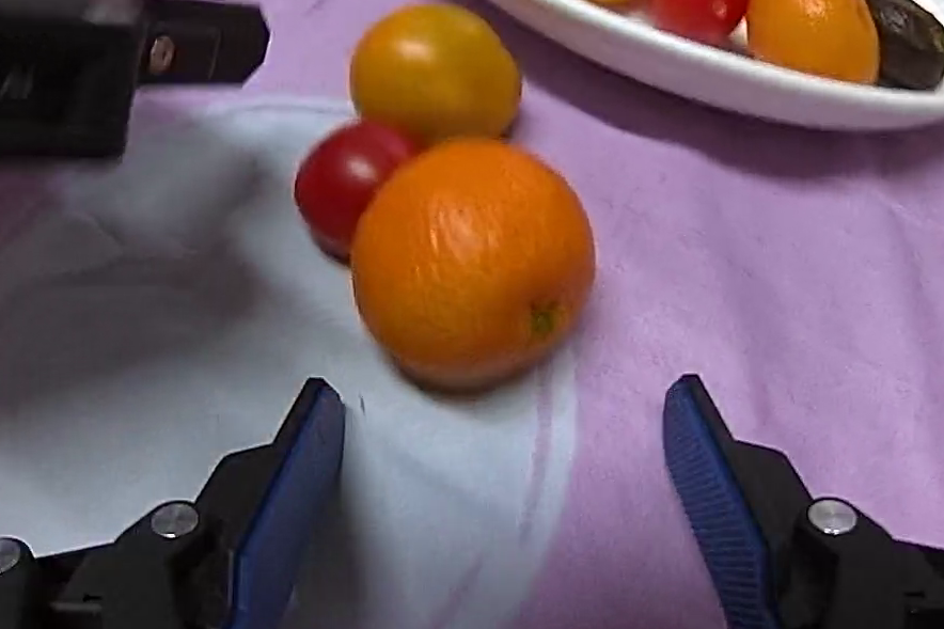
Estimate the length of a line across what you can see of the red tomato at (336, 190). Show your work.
Real size ≈ 2.7 cm
Opposite edges: (309, 233), (380, 125)
Apparent size = √((380 - 309)² + (233 - 125)²) = 129 px
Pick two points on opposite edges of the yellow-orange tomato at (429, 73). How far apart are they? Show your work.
Real size ≈ 4.1 cm
Opposite edges: (348, 83), (515, 64)
Apparent size = √((515 - 348)² + (83 - 64)²) = 168 px
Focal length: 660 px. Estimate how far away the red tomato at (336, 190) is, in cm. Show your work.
Distance from the camera = focal length · real size / apparent size = 660 · 2.7 / 129 = 13.8 cm
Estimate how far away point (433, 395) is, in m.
0.128
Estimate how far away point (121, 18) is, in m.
0.066
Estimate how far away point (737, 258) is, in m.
0.153
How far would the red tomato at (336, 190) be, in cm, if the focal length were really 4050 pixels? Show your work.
Distance from the camera = focal length · real size / apparent size = 4050 · 2.7 / 129 = 84.8 cm
